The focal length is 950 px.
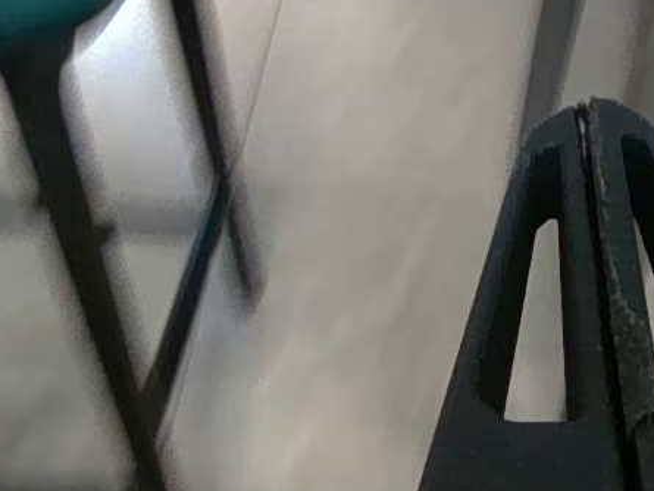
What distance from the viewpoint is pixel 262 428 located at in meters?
1.045

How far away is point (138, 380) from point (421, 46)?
105.8 centimetres

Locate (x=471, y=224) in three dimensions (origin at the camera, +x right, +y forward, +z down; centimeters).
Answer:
(19.9, 129.4, -2.9)

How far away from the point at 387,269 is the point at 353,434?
258 millimetres

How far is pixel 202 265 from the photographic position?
0.947 meters

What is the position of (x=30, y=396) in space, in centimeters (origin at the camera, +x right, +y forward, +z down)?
(-30.1, 108.1, 15.4)

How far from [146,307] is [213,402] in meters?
0.168

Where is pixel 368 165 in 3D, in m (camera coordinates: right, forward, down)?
(0.063, 1.394, -0.118)

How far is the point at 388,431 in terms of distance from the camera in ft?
3.399

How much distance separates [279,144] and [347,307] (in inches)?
13.87

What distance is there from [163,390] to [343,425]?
10.64 inches

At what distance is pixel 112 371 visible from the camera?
0.732 m

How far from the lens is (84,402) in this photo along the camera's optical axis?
42.23 inches

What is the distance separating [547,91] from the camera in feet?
3.390

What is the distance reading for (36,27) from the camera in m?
0.545

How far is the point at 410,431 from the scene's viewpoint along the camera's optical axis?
103.3 centimetres

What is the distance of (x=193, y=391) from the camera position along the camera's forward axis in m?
1.081
